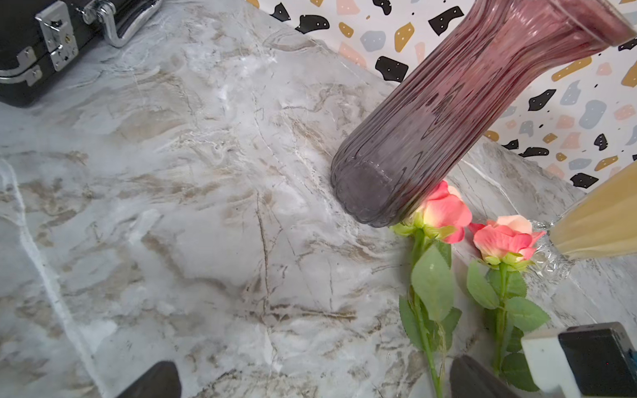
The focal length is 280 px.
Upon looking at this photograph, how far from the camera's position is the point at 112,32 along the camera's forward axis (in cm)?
26.1

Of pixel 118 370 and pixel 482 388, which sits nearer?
pixel 482 388

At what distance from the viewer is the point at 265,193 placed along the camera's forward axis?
0.271 meters

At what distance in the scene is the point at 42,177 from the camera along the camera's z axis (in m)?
0.199

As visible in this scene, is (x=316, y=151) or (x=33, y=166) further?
(x=316, y=151)

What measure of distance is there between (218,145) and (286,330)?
171 millimetres

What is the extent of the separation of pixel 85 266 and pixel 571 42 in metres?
0.322

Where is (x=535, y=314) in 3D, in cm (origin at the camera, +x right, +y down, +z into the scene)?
(22.9, 11.4, 29.8)

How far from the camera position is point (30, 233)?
180 millimetres

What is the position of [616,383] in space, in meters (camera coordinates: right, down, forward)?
(0.161, 0.094, 0.151)

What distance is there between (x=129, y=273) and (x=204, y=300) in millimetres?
53

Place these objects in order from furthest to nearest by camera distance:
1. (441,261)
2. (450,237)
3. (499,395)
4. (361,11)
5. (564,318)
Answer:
1. (361,11)
2. (564,318)
3. (450,237)
4. (441,261)
5. (499,395)

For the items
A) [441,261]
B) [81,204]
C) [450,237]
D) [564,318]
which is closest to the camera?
[81,204]

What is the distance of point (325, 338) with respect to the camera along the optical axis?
22.7 centimetres

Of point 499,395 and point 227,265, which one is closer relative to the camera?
point 499,395

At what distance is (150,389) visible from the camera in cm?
7.7

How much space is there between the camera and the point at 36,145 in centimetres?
20.8

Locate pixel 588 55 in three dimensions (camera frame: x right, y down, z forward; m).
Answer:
(0.154, -0.076, 0.167)

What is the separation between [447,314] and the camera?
0.265 metres

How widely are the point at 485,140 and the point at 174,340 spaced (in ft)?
1.852

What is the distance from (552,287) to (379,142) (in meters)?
0.350

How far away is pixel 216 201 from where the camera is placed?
0.808 ft

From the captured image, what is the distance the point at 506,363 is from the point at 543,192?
1.219 feet
